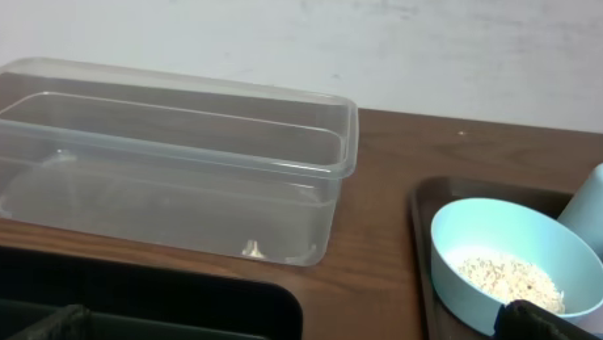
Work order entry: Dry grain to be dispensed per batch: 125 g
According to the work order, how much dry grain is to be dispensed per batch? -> The work order specifies 125 g of dry grain per batch.
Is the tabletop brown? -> Yes, it is brown.
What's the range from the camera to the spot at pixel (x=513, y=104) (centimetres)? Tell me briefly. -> From the lens, the spot at pixel (x=513, y=104) is about 60.4 cm away.
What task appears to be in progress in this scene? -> Possibly scooping or transferring grains.
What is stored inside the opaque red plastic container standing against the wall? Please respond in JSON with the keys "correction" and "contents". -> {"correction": "The plastic container near the wall is clear and colourless, not opaque red.", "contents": "It appears to be empty."}
